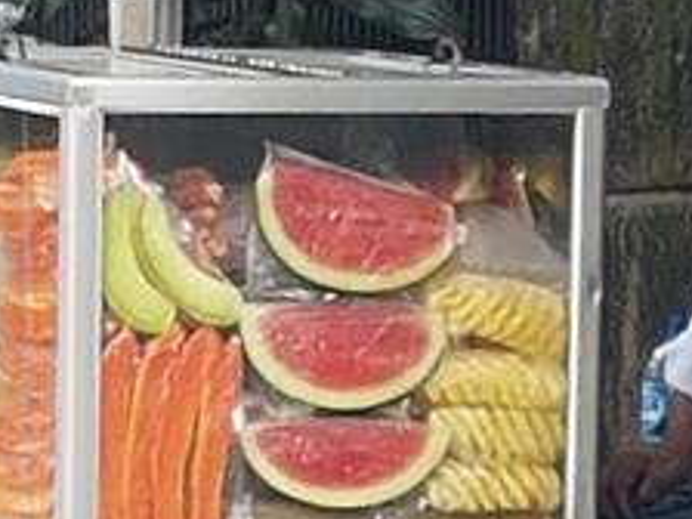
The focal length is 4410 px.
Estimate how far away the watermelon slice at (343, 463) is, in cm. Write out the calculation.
Edges: (240, 449), (445, 451)
Real span ~ 28.1 cm
Apparent span = sqrt((445 - 240)**2 + (451 - 449)**2) = 205 px
Distance from the camera = focal length * real span / apparent span = 4410 * 28.1 / 205 = 604.5 cm
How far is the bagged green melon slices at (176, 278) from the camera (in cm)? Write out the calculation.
Edges: (113, 185), (234, 328)
Real span ~ 25.2 cm
Apparent span = sqrt((234 - 113)**2 + (328 - 185)**2) = 187 px
Distance from the camera = focal length * real span / apparent span = 4410 * 25.2 / 187 = 594.3 cm
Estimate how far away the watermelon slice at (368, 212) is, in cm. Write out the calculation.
Edges: (254, 193), (454, 253)
Real span ~ 28.4 cm
Apparent span = sqrt((454 - 254)**2 + (253 - 193)**2) = 209 px
Distance from the camera = focal length * real span / apparent span = 4410 * 28.4 / 209 = 599.3 cm
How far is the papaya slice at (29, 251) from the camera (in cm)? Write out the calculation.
Edges: (40, 221), (40, 283)
Real span ~ 8.6 cm
Apparent span = 283 - 221 = 62 px
Distance from the camera = focal length * real span / apparent span = 4410 * 8.6 / 62 = 611.7 cm
